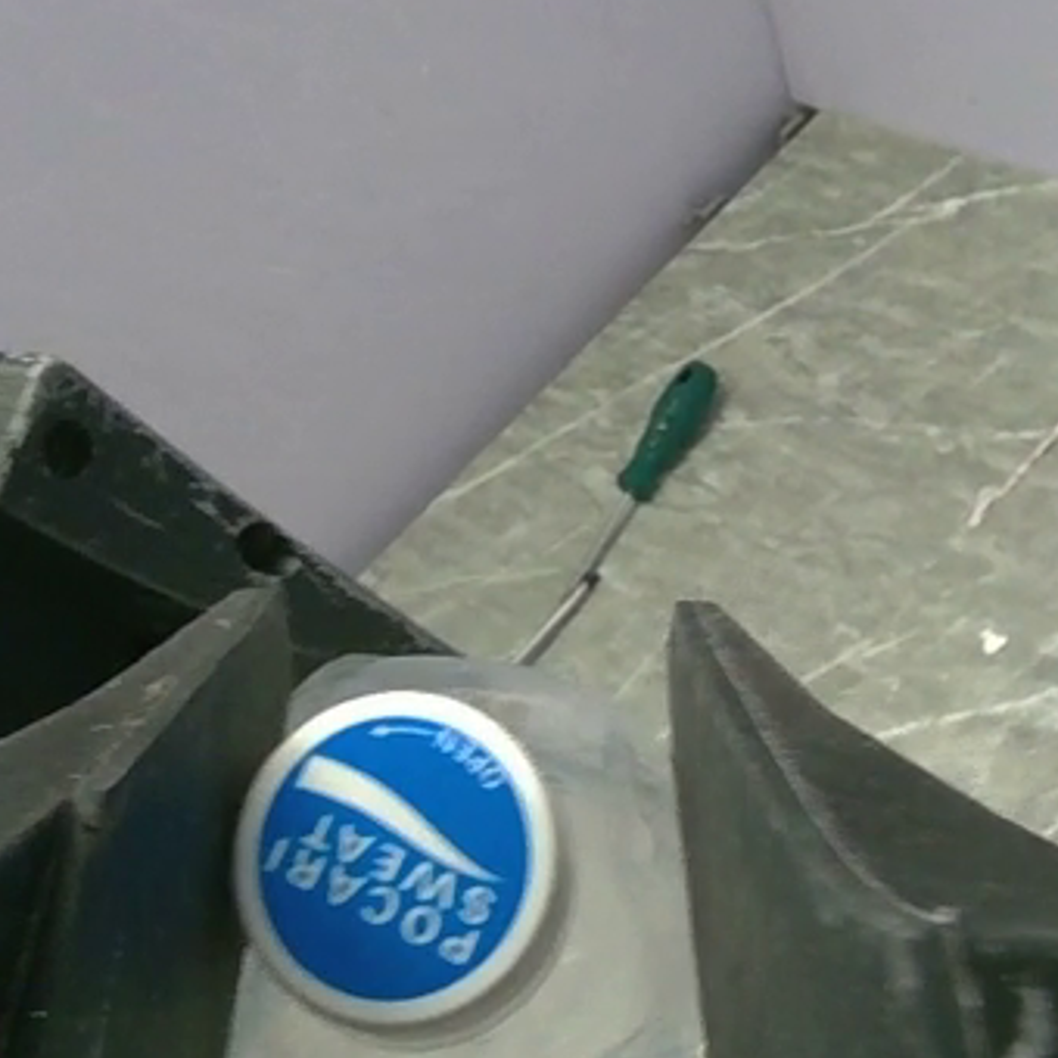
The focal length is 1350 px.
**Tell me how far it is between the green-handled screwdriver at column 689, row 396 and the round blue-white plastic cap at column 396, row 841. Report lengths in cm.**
64.5cm

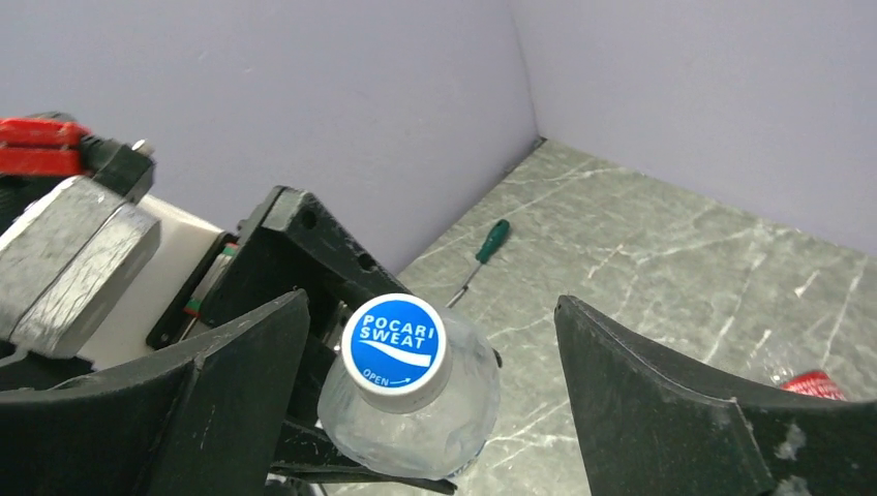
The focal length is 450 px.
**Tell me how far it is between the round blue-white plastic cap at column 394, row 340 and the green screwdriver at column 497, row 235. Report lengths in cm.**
65.8cm

